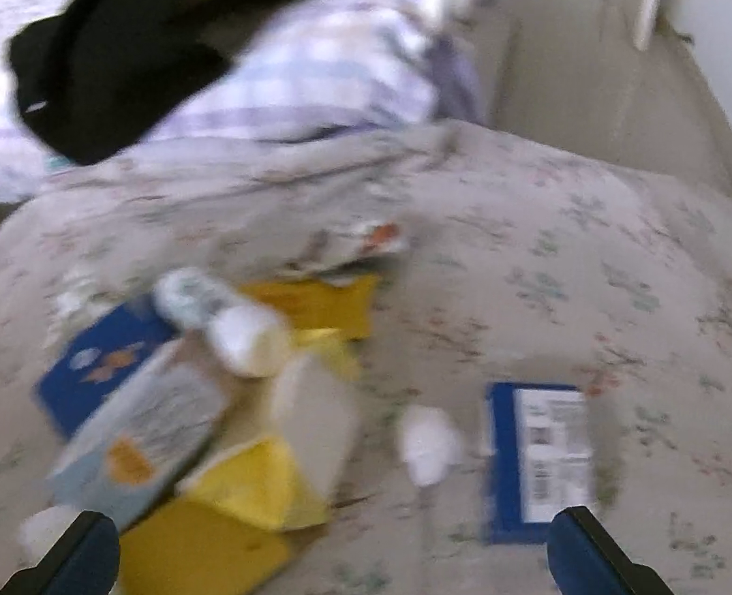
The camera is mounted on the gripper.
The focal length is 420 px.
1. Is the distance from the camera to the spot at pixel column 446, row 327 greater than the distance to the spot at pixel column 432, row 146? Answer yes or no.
no
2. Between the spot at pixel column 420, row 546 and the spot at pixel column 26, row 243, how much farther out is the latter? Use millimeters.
In this image, the spot at pixel column 26, row 243 is behind the spot at pixel column 420, row 546 by roughly 145 mm.
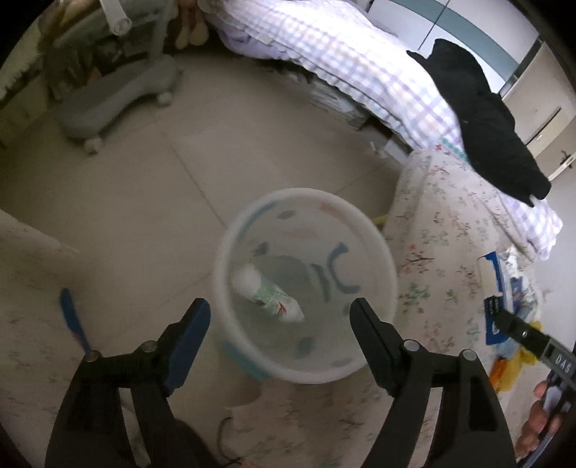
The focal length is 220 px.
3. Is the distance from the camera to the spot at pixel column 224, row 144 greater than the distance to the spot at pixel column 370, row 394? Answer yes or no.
yes
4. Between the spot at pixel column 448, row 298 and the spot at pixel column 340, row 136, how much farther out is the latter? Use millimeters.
In this image, the spot at pixel column 340, row 136 is behind the spot at pixel column 448, row 298 by roughly 536 mm.
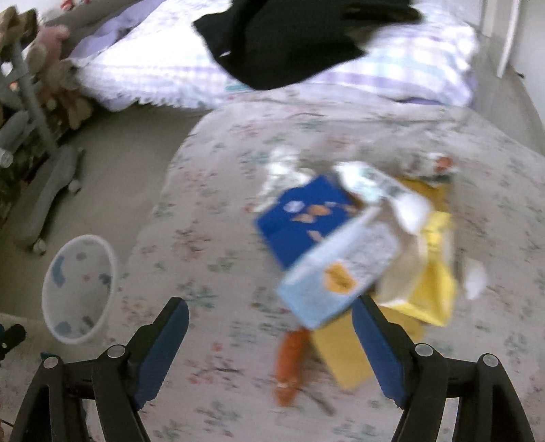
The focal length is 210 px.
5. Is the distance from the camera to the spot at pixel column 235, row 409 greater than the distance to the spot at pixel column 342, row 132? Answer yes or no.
no
